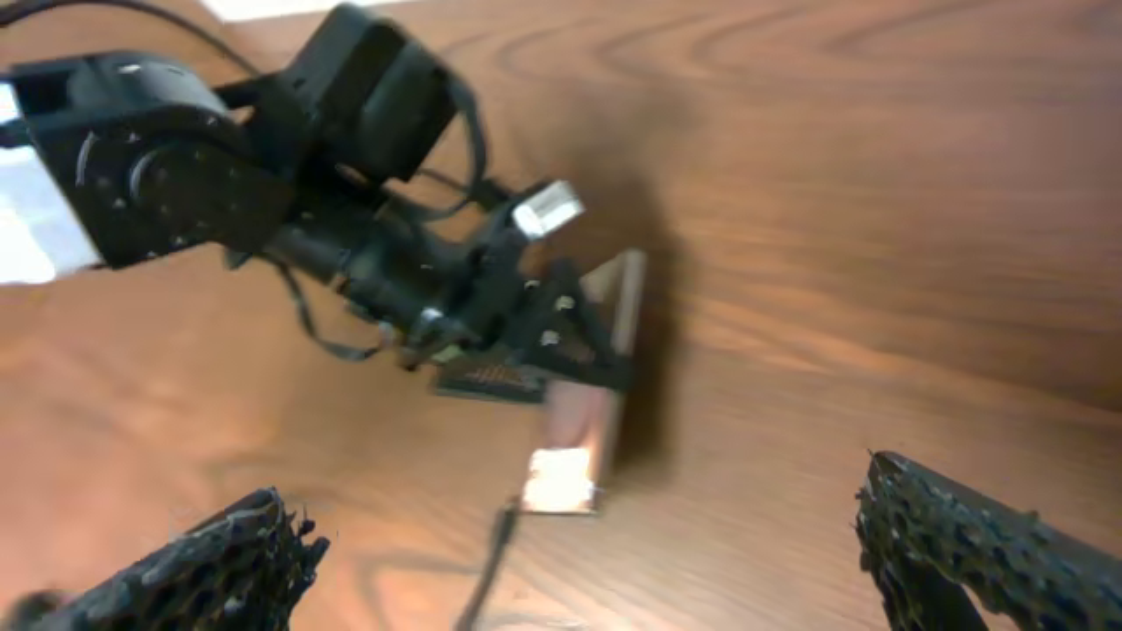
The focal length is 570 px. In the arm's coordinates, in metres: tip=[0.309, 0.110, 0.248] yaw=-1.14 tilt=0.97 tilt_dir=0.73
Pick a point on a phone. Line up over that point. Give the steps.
Phone: pixel (575, 425)
Spot straight below the gripper: (746, 582)
Offset right in the picture: about -0.075 m
Offset up in the picture: about 0.079 m
Picture right, in the arm's axes = (cos(yaw), sin(yaw)) = (cos(-1.14), sin(-1.14)) = (0.418, -0.909)
Picture up, in the arm's axes = (-sin(yaw), cos(yaw)) = (0.909, 0.418)
Move = offset right * picture right + offset up * picture up = -0.075 * (0.418, -0.909) + 0.079 * (0.909, 0.418) = (0.040, 0.101) m
Goal = tip + move = (0.309, 0.110) + (0.040, 0.101) = (0.349, 0.211) m
Length of the move = sqrt(0.040^2 + 0.101^2) = 0.109 m
Lined up already (within 0.02 m)? 0.109 >= 0.02, so no
